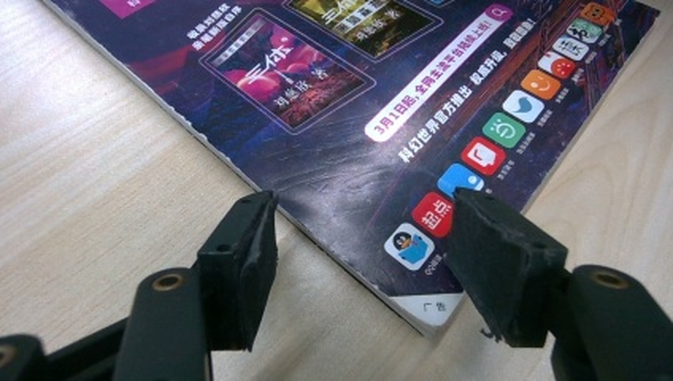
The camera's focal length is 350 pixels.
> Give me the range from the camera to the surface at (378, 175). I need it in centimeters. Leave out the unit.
10.5
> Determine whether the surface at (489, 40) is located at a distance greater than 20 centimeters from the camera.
no
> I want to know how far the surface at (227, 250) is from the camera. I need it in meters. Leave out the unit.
0.068
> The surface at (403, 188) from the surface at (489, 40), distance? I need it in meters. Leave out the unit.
0.090
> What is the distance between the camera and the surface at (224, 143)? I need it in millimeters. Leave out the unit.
114
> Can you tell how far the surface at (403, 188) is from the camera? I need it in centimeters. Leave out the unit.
10.3
